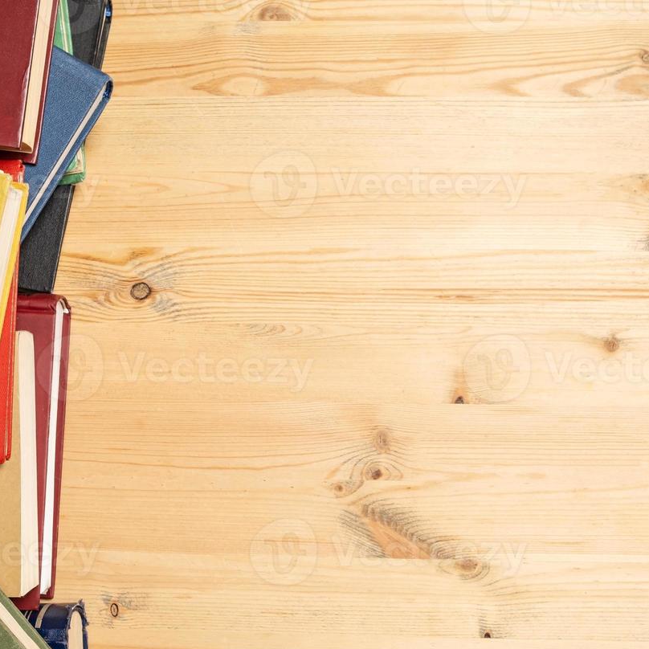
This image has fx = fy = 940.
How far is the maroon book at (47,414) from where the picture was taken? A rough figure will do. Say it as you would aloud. Six hundred thirty-one millimetres
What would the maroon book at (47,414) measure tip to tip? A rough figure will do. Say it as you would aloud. Two hundred five millimetres
